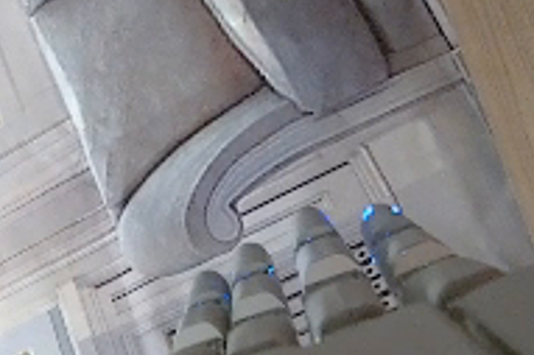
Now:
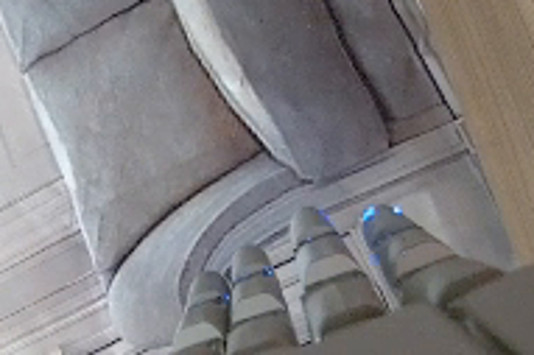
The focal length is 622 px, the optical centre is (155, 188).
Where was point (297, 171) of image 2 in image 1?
[298, 104]
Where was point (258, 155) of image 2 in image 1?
[261, 89]
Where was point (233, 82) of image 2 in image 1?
[235, 19]
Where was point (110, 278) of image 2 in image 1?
[119, 212]
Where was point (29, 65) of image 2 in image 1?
[35, 9]
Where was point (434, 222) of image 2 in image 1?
[432, 151]
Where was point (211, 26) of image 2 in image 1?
out of view
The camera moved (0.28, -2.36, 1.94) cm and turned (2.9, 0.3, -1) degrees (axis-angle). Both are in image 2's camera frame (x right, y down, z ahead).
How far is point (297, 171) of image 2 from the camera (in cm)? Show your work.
Same point in image 1: (298, 104)
Lens distortion: small, but non-square pixels can throw off triangulation
Estimated depth: about 50.7 cm
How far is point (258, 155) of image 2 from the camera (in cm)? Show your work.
Same point in image 1: (261, 89)
Lens distortion: small, but non-square pixels can throw off triangulation
Estimated depth: about 51.7 cm
